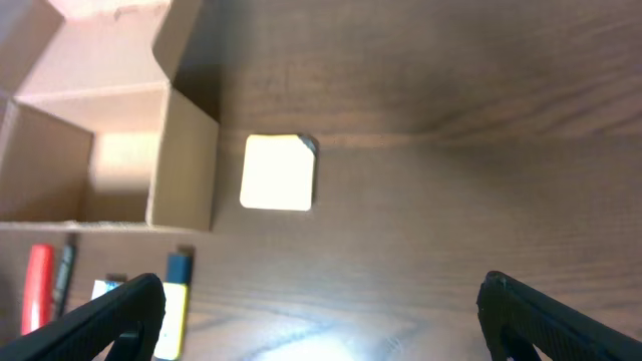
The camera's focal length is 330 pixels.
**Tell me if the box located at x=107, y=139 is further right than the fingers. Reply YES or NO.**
NO

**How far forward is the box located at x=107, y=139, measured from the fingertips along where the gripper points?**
I'd say 33.7 centimetres.

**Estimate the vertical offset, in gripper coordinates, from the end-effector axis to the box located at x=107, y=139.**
You'd move 5.9 centimetres down.

